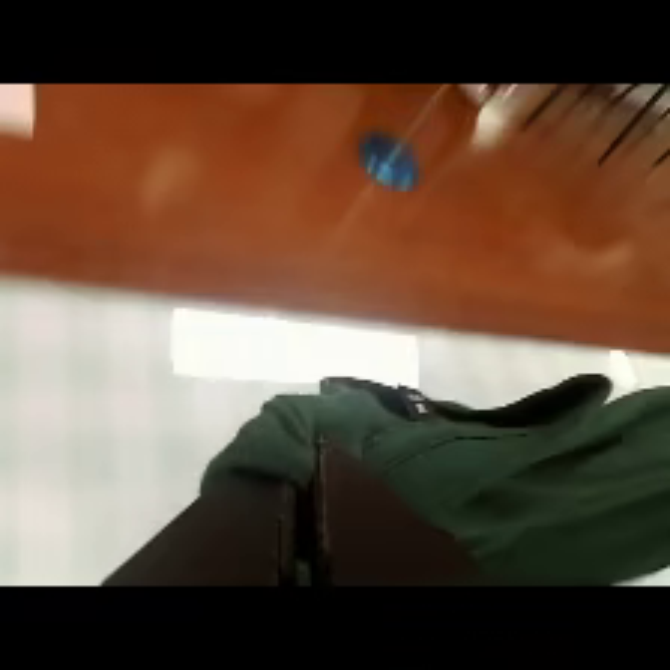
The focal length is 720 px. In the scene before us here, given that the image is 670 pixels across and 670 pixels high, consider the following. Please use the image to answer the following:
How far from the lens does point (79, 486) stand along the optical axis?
0.59 metres

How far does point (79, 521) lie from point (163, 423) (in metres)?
0.12

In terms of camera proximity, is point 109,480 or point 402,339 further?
point 402,339

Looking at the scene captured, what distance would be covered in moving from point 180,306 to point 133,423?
14.1cm

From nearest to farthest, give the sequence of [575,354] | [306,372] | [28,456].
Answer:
1. [28,456]
2. [306,372]
3. [575,354]

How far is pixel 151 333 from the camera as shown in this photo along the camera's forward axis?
69.0 centimetres

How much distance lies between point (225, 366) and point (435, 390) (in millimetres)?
266

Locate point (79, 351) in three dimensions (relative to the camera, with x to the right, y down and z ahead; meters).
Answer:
(-0.210, 0.004, 0.648)

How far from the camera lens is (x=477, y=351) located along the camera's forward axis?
0.92 meters

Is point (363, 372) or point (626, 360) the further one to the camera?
point (626, 360)

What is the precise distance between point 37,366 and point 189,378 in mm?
139

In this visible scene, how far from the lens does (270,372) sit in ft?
2.43

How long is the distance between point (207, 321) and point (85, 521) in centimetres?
23.8

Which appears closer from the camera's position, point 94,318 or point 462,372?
point 94,318

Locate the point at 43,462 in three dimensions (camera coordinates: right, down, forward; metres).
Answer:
(-0.220, 0.095, 0.587)

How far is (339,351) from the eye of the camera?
0.80m

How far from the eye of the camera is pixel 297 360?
76.6 centimetres

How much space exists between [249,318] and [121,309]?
13.8cm

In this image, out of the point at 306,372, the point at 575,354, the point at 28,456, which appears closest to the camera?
the point at 28,456

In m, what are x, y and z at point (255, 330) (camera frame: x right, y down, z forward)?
(-0.059, -0.017, 0.755)

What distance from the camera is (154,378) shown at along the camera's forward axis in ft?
2.20

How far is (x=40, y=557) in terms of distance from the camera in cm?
55.1

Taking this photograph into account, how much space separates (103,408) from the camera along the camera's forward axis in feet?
2.08
